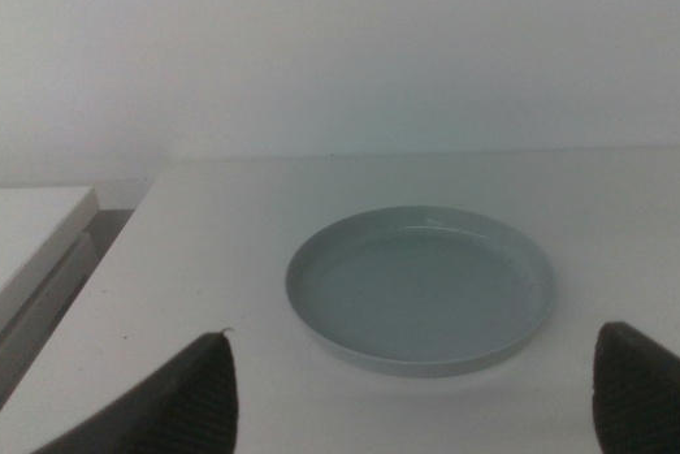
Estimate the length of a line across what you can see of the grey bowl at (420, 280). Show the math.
Physical size ~ 18.0 cm
Opposite edges: (287, 292), (551, 292)
Size in pixels = 551 - 287 = 264 px
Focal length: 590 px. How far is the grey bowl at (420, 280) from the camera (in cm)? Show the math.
Depth = focal length * physical size / size in pixels = 590 * 18.0 / 264 = 40.2 cm
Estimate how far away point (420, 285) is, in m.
0.421
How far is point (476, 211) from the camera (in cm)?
52.2
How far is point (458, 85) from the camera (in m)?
0.599
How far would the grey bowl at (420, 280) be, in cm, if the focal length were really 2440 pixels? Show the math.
Depth = focal length * physical size / size in pixels = 2440 * 18.0 / 264 = 166.4 cm
